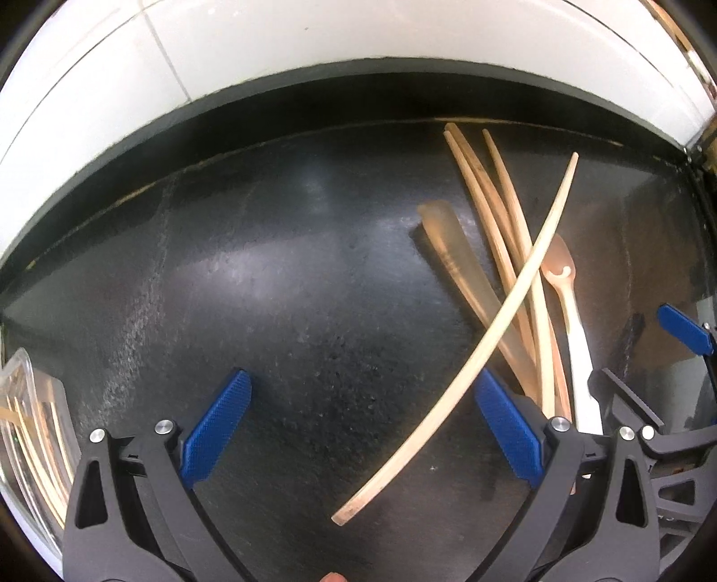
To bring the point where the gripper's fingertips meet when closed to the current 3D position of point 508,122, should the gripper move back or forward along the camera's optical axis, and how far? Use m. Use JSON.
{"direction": "forward", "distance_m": 0.027}

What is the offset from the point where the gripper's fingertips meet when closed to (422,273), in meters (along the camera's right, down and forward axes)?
(0.031, -0.043, 0.001)

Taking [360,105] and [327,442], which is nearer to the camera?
[327,442]

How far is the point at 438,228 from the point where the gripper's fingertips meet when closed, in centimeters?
7.8

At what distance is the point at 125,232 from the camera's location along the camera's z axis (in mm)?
141

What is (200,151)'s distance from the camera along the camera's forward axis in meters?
0.140

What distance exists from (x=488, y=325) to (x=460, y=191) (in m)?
0.077

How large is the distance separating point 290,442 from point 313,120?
17.7cm

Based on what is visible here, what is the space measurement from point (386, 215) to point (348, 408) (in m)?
0.097

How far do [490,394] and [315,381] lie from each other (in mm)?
76

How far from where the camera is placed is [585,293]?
0.129m

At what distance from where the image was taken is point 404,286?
0.130m

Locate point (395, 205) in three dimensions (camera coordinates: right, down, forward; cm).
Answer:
(1.9, -4.5, 14.1)

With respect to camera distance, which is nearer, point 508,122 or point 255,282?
point 255,282

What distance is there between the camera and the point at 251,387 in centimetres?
11.5

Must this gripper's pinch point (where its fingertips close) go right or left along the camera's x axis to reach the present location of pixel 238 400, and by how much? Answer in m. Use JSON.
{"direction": "left", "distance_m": 0.047}

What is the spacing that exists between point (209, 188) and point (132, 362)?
0.118 metres

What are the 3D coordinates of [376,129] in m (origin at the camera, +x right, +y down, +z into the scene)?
(0.011, -0.103, 0.155)

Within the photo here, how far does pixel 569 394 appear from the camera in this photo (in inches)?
4.42

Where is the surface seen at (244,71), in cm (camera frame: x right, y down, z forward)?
(-5.6, -10.9, 9.6)

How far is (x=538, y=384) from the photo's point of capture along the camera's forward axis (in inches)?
4.28

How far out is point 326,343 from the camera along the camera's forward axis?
12.4cm

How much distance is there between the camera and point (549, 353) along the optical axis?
109mm

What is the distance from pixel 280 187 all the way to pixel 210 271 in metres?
0.061

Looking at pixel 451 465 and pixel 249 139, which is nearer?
pixel 451 465
